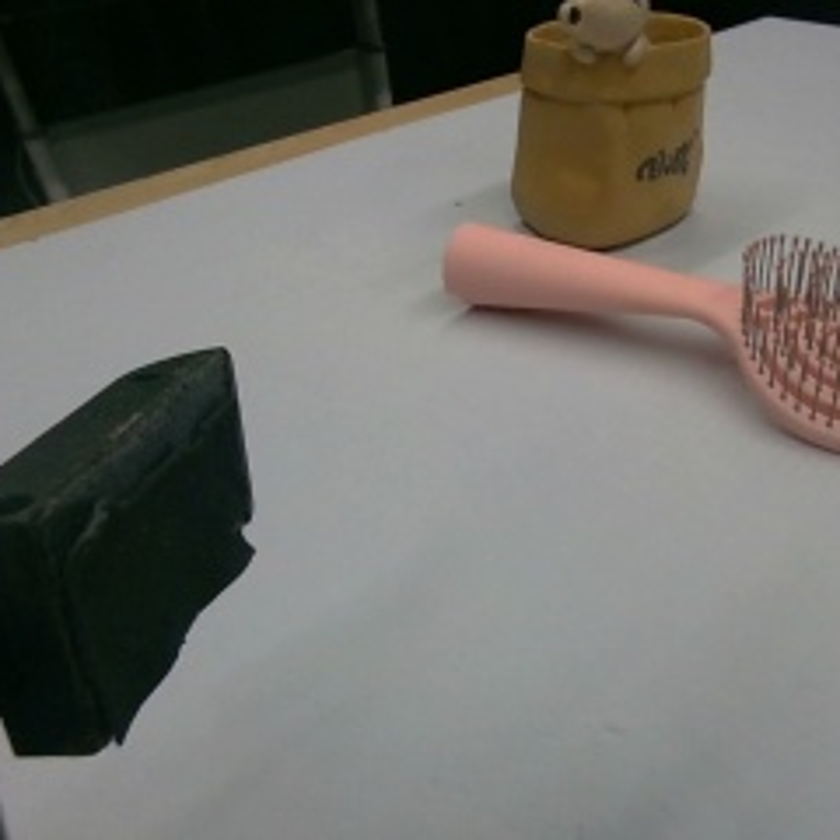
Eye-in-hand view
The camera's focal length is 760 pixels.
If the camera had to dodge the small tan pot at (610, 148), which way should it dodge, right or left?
left
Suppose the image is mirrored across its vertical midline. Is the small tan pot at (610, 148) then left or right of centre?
left
